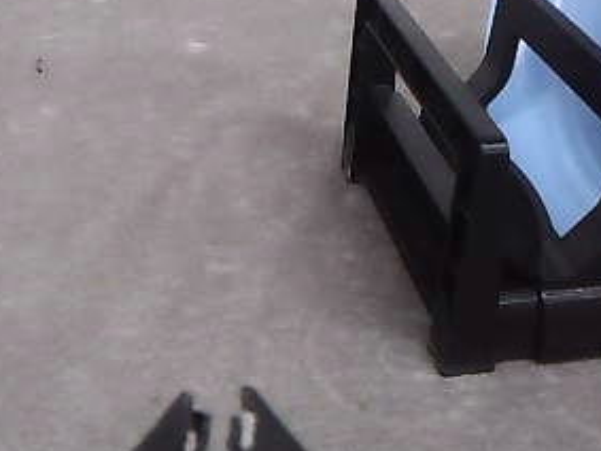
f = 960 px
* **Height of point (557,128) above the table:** 2.7 cm
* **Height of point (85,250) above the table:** 0.0 cm
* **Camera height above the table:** 20.7 cm
